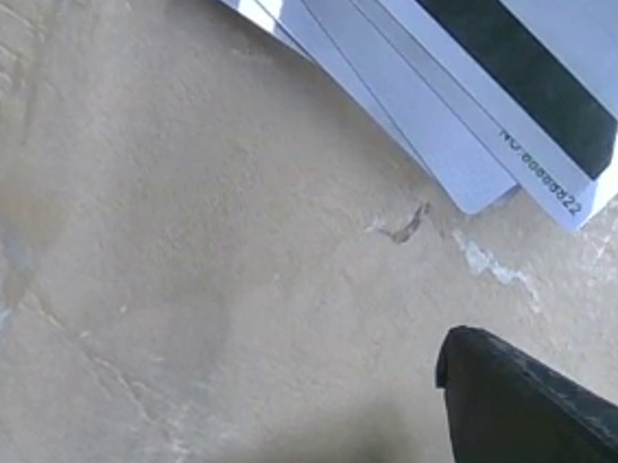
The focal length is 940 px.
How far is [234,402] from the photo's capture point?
0.248 m

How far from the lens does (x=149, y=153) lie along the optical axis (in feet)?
0.781

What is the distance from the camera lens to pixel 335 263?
0.245m

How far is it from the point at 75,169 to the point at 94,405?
2.46 inches

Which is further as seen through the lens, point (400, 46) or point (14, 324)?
point (14, 324)

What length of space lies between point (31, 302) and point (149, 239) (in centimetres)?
3.6

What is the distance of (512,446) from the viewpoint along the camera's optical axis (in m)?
0.120

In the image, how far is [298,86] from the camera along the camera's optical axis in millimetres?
238

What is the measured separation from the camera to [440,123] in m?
0.209

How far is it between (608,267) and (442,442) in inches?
2.44

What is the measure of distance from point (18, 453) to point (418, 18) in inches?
5.97

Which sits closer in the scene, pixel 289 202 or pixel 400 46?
pixel 400 46

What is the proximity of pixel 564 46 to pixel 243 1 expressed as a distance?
0.070m

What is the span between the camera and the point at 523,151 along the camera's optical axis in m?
0.210

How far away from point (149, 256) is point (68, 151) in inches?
1.34

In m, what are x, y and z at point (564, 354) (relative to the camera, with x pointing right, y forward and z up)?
(0.065, 0.252, -0.032)

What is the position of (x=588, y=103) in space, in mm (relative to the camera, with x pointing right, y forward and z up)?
(60, 209, 28)

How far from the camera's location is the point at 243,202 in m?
0.241

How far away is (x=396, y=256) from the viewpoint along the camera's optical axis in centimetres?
24.6

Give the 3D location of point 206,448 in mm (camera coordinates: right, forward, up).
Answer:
(-28, 249, -57)
